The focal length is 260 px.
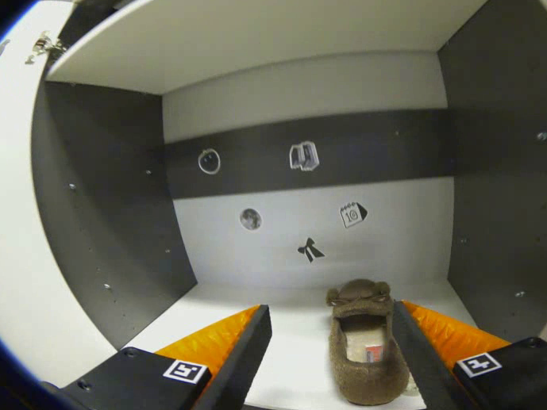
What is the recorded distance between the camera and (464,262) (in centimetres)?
28.6

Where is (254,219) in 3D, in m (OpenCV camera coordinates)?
(-0.034, 0.028, 0.442)

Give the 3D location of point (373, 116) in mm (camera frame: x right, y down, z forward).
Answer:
(148, -154, 343)

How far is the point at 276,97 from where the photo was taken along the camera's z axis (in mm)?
380

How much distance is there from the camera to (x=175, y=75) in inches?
13.72

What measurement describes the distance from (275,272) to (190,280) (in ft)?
0.629

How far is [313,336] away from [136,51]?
481 mm

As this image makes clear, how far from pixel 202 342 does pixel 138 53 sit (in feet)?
1.114

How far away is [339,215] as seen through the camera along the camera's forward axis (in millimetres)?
396

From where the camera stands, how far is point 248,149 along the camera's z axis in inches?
16.34

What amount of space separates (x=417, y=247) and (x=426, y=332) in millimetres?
325

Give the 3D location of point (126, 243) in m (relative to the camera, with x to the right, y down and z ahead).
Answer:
(-0.239, 0.071, 0.355)

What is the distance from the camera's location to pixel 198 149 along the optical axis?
0.442m

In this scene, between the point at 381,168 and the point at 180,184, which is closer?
the point at 381,168

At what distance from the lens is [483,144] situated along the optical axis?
20.8cm

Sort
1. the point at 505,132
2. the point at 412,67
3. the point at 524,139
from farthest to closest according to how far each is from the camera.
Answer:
the point at 412,67 → the point at 505,132 → the point at 524,139

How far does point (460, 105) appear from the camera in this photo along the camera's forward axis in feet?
0.807

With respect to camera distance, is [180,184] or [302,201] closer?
[302,201]

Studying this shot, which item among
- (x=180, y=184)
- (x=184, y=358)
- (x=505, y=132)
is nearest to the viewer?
(x=184, y=358)

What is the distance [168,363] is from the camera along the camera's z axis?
2.96 inches

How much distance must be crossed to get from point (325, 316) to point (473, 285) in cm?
22.8

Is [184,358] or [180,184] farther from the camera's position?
[180,184]

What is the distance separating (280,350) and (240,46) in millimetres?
462
